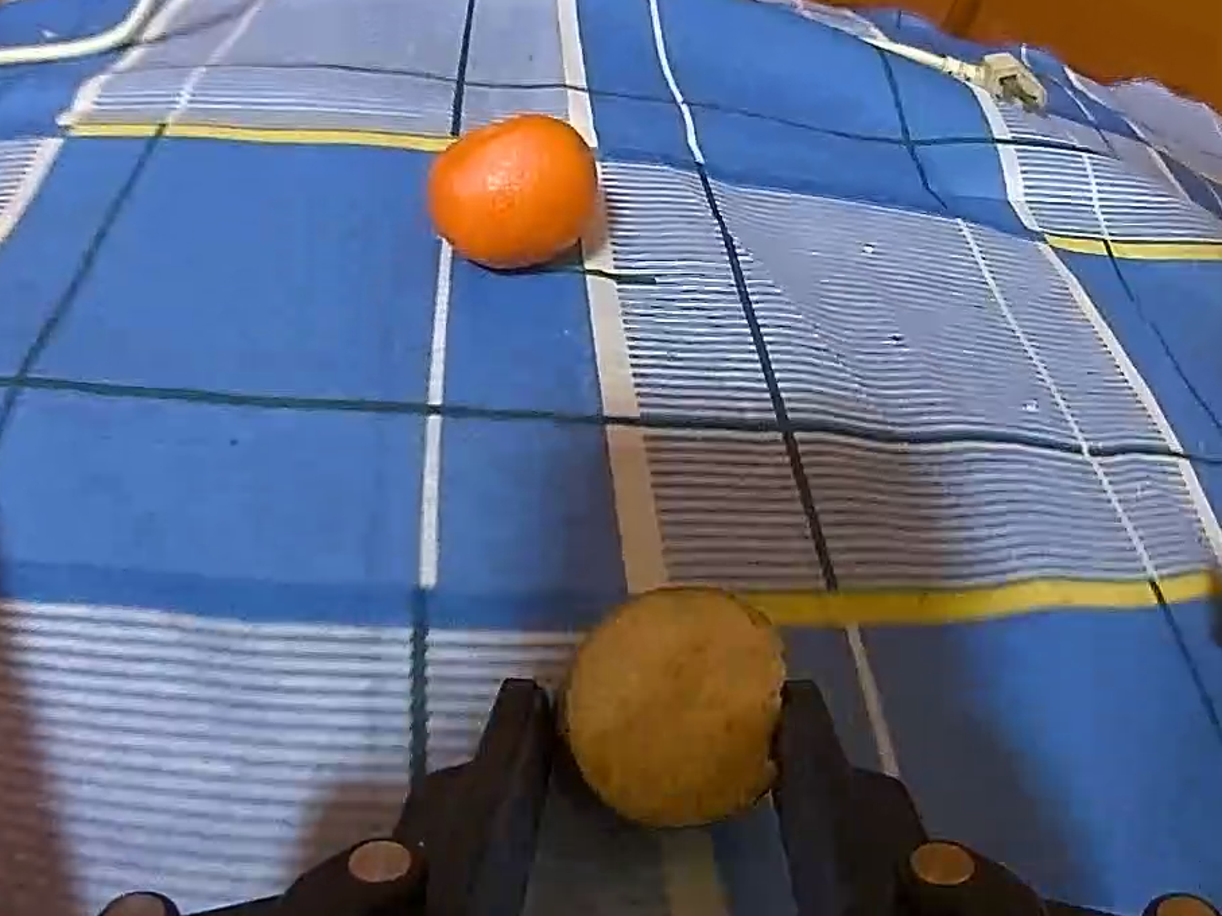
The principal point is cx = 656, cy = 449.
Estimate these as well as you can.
Measured from the camera, what are the coordinates of the orange tangerine along x right, y up, z backward? Please use mm. -> [-32, 67, -176]
